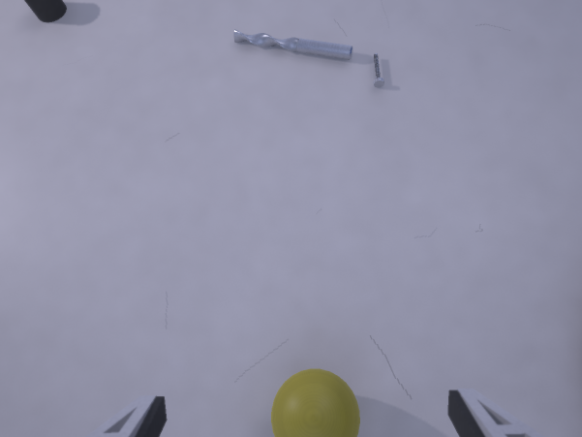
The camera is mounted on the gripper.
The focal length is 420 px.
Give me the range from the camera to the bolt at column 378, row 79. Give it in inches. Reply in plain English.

The z-distance from the camera to the bolt at column 378, row 79 is 10.9 inches.

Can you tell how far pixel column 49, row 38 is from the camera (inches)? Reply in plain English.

The image puts pixel column 49, row 38 at a depth of 13.1 inches.

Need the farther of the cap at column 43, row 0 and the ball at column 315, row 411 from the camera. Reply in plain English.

Of the pair the cap at column 43, row 0 and the ball at column 315, row 411, the one farther out is the cap.

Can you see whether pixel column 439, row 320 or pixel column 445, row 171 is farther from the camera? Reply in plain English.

Measured from the camera, the farther of pixel column 439, row 320 and pixel column 445, row 171 is pixel column 445, row 171.

